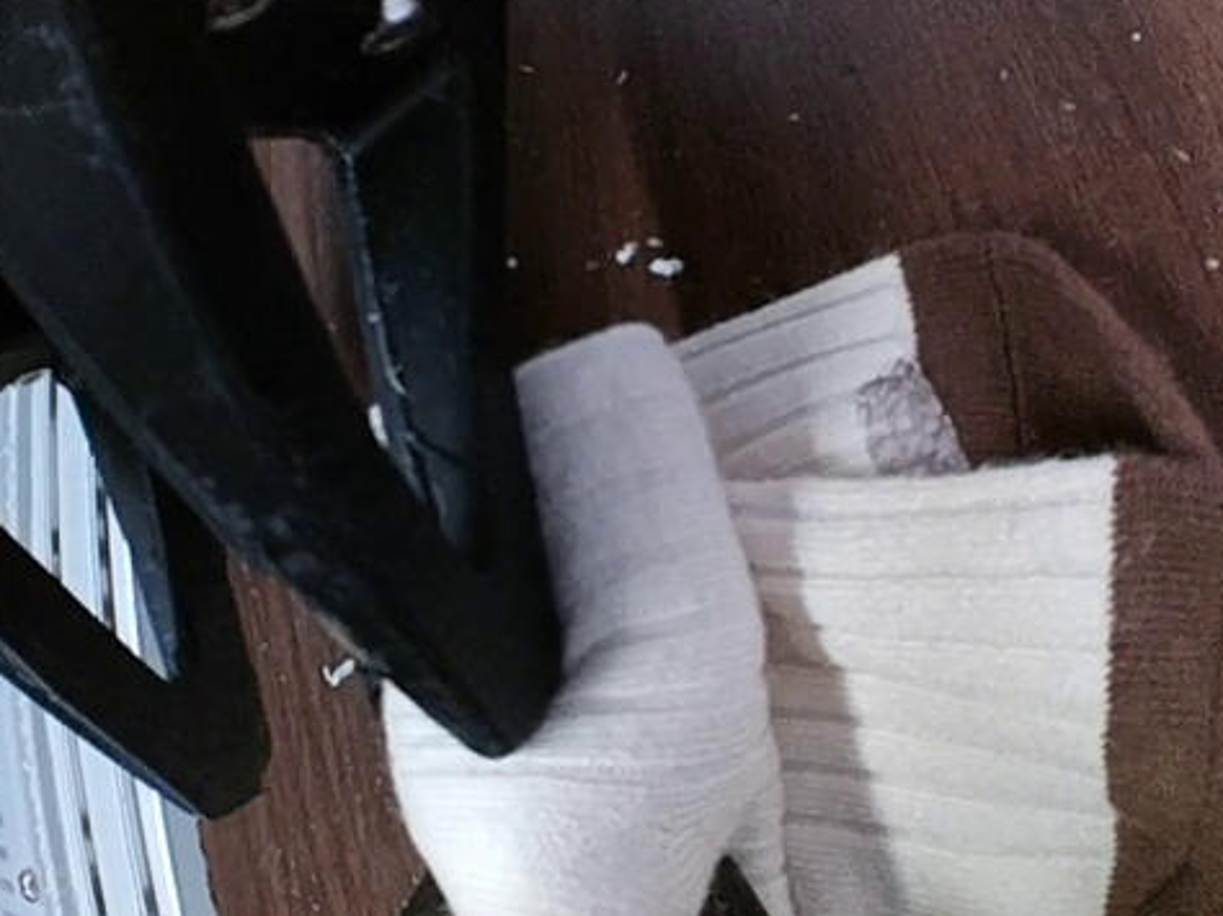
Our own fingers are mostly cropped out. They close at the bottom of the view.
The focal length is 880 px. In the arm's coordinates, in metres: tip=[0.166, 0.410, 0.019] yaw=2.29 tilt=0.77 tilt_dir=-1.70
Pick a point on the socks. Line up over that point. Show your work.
Socks: pixel (948, 669)
Going straight down, the gripper lands at: (645, 865)
Error right in the image ~ 0.041 m
Error up in the image ~ 0.028 m
Image right, in the arm's axes = (cos(yaw), sin(yaw)) = (cos(2.29), sin(2.29)) = (-0.659, 0.752)
Image up, in the arm's axes = (-sin(yaw), cos(yaw)) = (-0.752, -0.659)
Move = error right * image right + error up * image up = 0.041 * (-0.659, 0.752) + 0.028 * (-0.752, -0.659) = (-0.048, 0.012) m
Target = tip + move = (0.166, 0.410) + (-0.048, 0.012) = (0.118, 0.422) m
Distance to move = sqrt((-0.048)**2 + 0.012**2) = 0.049 m
Lined up before moving (within 0.02 m)? 0.049 >= 0.02, so no
